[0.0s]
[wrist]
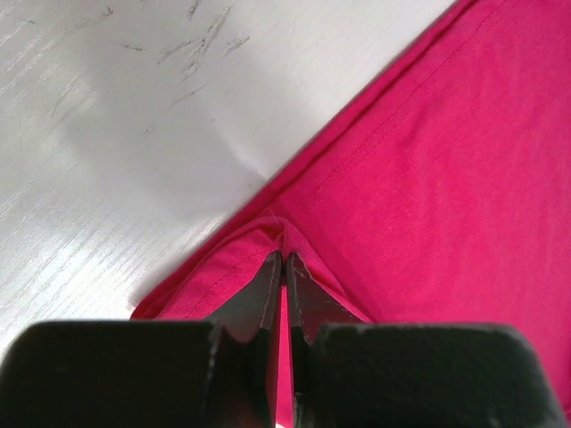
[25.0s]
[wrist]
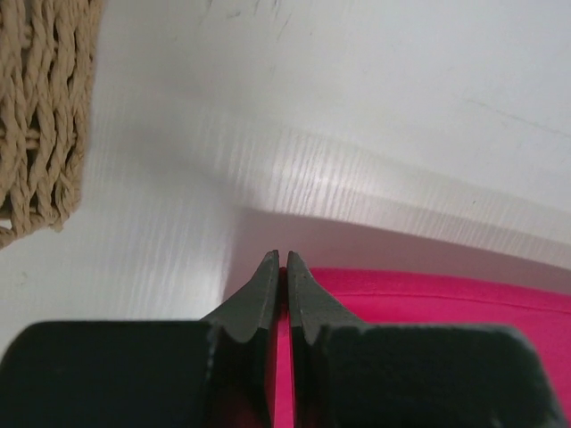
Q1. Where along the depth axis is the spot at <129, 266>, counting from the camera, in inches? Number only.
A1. 8.0

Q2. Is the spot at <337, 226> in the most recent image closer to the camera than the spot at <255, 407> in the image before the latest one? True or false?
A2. false

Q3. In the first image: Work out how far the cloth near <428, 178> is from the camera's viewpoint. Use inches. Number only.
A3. 8.3

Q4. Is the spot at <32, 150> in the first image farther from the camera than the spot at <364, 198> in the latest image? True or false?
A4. false

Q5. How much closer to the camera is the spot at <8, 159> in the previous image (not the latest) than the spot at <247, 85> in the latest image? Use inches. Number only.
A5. 2.2

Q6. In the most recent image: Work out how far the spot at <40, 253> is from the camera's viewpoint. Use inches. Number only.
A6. 7.6

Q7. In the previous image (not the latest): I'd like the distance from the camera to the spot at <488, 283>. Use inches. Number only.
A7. 10.9

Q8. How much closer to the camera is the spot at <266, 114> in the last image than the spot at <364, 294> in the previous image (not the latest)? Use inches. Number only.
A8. 1.4

